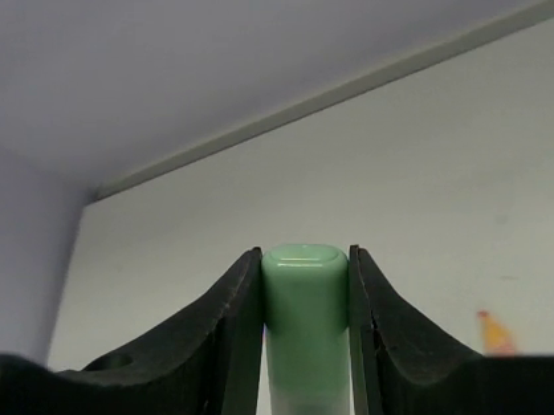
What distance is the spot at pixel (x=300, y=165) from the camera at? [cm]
60 cm
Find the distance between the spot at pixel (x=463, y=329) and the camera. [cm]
41 cm
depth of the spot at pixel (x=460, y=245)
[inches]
17 in
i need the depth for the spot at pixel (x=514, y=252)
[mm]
406 mm
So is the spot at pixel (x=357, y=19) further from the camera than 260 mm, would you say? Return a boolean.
true
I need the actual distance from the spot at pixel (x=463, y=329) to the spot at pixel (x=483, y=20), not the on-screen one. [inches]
12 in
